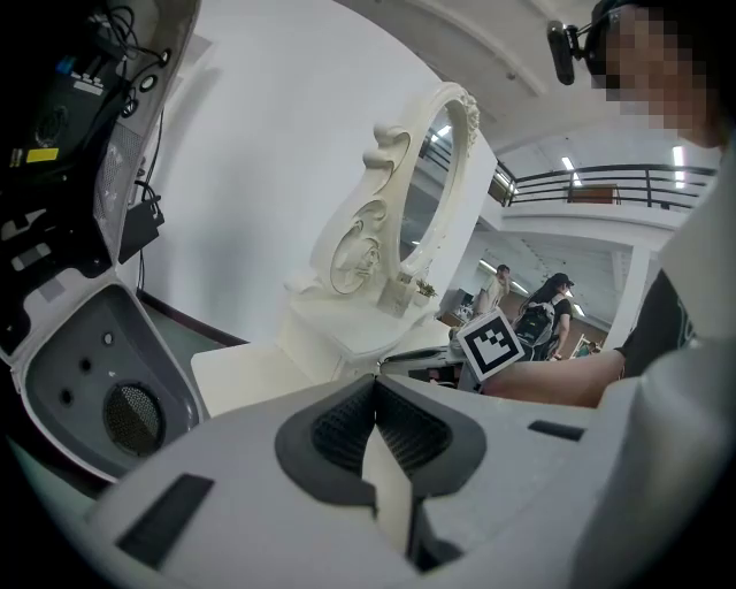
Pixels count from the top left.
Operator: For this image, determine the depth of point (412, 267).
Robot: 0.667 m
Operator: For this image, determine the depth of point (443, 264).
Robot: 0.951 m
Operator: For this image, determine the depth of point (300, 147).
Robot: 0.813 m
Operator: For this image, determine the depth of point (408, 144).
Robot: 0.274 m
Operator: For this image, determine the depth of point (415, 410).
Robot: 0.066 m
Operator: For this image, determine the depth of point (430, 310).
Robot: 0.677 m
